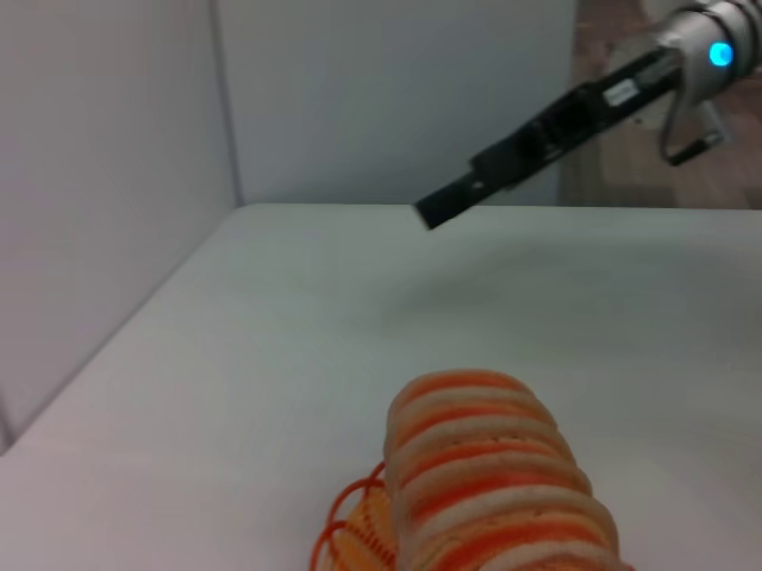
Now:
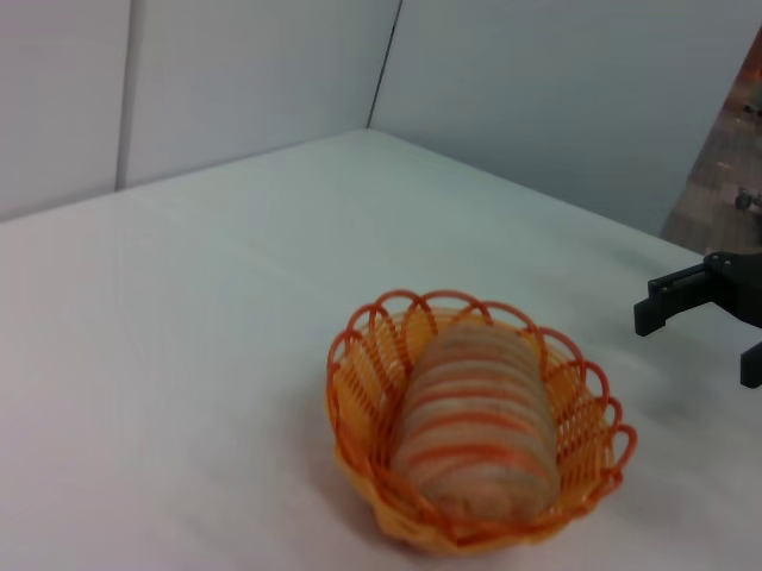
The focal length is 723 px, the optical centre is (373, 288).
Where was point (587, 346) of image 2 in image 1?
[547, 395]
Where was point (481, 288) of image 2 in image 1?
[422, 371]
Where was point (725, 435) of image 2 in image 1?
[712, 443]
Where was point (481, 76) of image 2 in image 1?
[329, 115]
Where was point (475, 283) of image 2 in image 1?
[414, 368]
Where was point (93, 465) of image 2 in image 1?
out of view
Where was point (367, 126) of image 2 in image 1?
[237, 204]
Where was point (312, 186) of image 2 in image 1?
[212, 319]
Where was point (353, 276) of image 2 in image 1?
[293, 428]
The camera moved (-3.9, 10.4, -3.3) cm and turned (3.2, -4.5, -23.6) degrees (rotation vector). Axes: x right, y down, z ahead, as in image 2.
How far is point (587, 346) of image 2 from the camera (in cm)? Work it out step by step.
Match in image 1: (547, 395)
Lens distortion: small
Without the rotation = (547, 395) rotated by (-3.2, 4.5, 23.6) degrees = (541, 513)
Shift in y = 513 - 346 = 167 px
Pixels from centre = 513 - 288 = 225 px
Depth = (focal length * move down - pixels from centre * move ahead) / shift = (723 * 10.4 - 225 * (-3.3)) / 167 = (7519.2 - (-742.5)) / 167 = 8261.7 / 167 = 49.5 cm
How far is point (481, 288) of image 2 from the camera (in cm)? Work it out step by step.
Match in image 1: (422, 371)
Lens distortion: small
Without the rotation = (422, 371) rotated by (-3.2, 4.5, 23.6) degrees = (432, 436)
Shift in y = 436 - 288 = 148 px
Pixels from centre = 436 - 288 = 148 px
Depth = (focal length * move down - pixels from centre * move ahead) / shift = (723 * 10.4 - 148 * (-3.3)) / 148 = (7519.2 - (-488.4)) / 148 = 8007.6 / 148 = 54.1 cm
